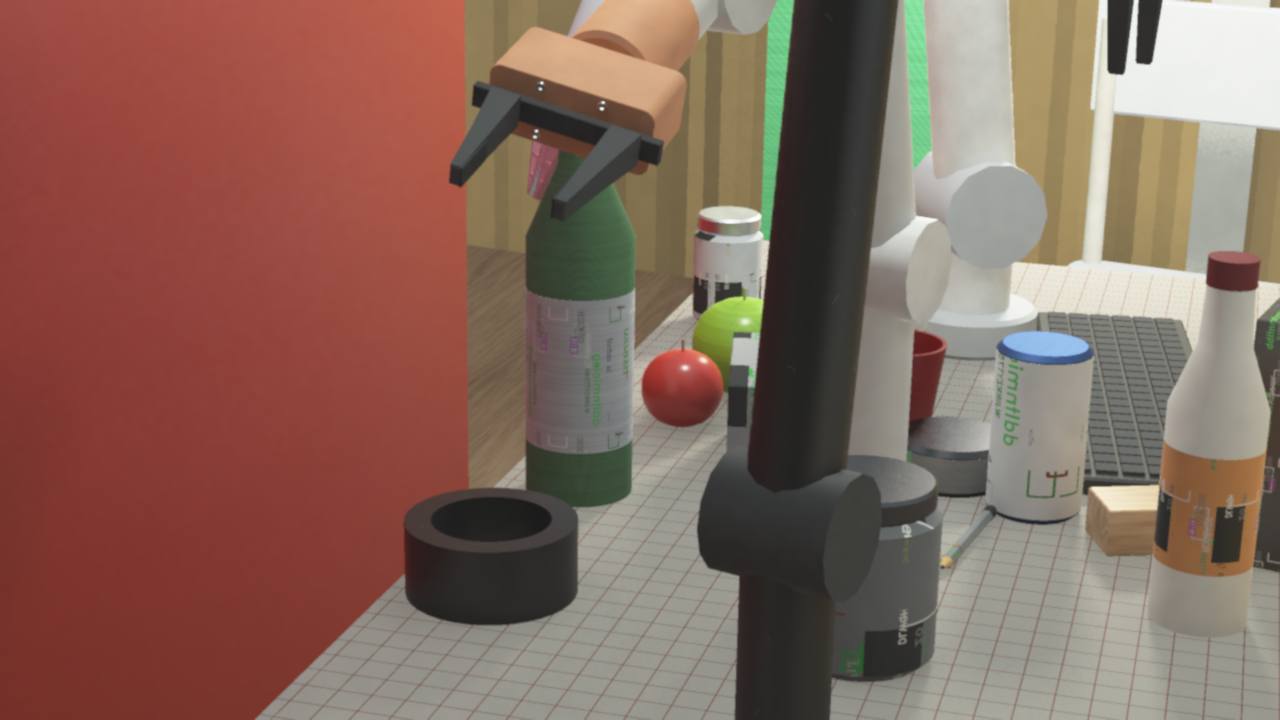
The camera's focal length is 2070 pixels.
> i wonder if the roll of tape @ (491,568) is wider than 0.2 meters
(yes/no)
No
> So which is further, the jar @ (726,256) or the can @ (951,453)?
The jar
